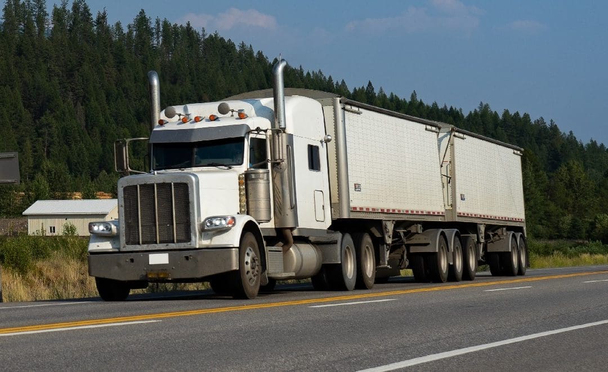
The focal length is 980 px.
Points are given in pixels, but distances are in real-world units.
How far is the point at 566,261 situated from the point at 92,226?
36.4 m

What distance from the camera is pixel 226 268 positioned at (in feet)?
47.5

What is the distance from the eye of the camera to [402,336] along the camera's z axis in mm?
9328

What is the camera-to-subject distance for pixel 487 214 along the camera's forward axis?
27781 mm

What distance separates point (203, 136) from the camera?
16.3m

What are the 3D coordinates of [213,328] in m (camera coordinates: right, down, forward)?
(-0.92, 1.44, 9.96)

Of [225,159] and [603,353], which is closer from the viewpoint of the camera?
[603,353]

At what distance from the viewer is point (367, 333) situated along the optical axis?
31.3 feet

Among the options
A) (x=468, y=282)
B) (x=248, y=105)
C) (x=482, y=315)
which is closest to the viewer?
(x=482, y=315)

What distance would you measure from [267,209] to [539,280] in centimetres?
815

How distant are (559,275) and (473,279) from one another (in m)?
2.27

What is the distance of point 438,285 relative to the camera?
20391 millimetres

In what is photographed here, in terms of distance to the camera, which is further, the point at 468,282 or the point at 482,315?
the point at 468,282

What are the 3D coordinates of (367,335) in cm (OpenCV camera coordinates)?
(61, 143, 941)

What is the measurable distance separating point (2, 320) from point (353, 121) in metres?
9.66

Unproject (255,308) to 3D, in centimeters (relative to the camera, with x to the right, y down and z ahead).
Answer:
(-62, 159, 1274)

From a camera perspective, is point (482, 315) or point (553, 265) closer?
point (482, 315)

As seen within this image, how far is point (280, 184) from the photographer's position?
16.6 metres

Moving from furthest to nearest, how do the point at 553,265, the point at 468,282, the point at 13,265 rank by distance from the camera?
the point at 553,265, the point at 13,265, the point at 468,282

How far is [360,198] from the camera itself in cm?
1956

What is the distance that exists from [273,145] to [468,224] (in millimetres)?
11839

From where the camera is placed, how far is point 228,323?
10453 millimetres

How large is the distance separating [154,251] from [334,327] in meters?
5.48
